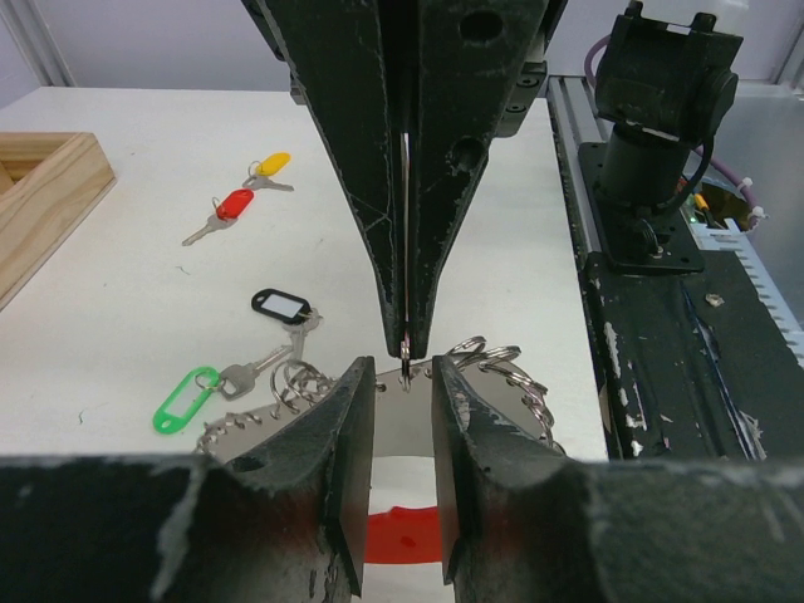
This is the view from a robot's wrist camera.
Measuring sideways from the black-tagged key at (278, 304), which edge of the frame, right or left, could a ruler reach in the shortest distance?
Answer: Left.
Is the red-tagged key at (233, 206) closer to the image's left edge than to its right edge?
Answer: Yes.
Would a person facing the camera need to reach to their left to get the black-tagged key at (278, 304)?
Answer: No.
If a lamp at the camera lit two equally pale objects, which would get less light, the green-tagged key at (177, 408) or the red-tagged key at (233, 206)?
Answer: The red-tagged key.
